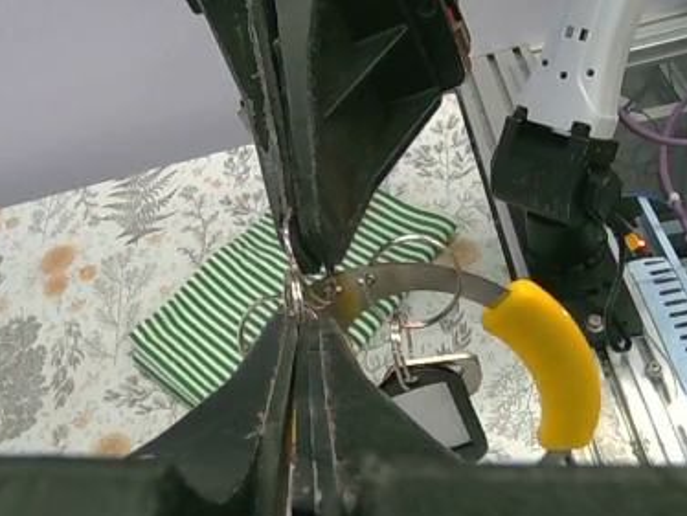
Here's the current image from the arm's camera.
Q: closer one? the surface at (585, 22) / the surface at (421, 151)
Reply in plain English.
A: Measured from the camera, the closer of the surface at (585, 22) and the surface at (421, 151) is the surface at (585, 22).
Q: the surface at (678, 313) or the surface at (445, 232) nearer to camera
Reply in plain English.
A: Weighing the surface at (678, 313) against the surface at (445, 232) for camera distance, the nearer is the surface at (678, 313).
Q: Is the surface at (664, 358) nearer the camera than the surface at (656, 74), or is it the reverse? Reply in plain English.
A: Depth-wise, of the surface at (664, 358) and the surface at (656, 74), the nearer is the surface at (664, 358).
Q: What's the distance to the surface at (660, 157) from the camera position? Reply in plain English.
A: The camera sees the surface at (660, 157) at a depth of 68 centimetres.
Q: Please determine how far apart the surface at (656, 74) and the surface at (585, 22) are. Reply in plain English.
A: The distance separating the surface at (656, 74) and the surface at (585, 22) is roughly 33 centimetres.
